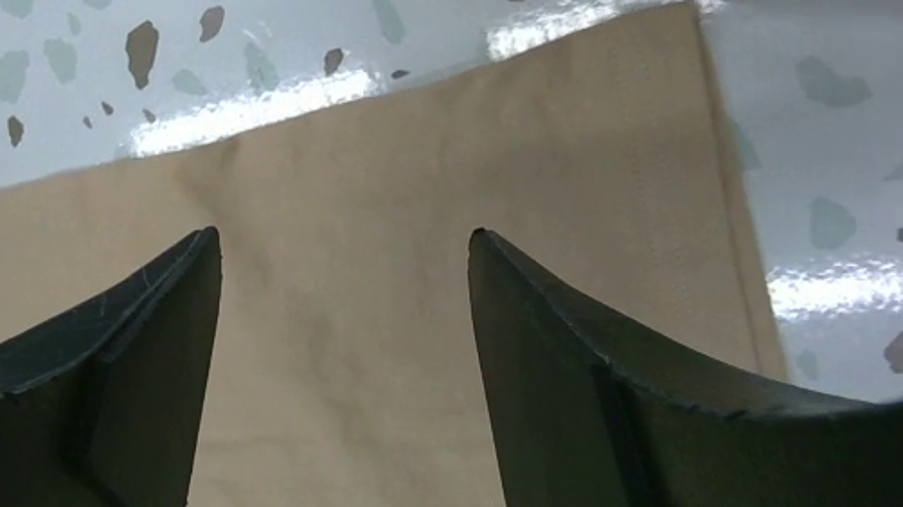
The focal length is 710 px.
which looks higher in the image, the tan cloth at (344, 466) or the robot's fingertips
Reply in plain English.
The robot's fingertips are higher in the image.
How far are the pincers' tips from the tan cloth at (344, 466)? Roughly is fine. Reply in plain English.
14 cm from the fingertips.
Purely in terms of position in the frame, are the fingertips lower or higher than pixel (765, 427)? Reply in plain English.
In the frame, the fingertips appear higher than pixel (765, 427).
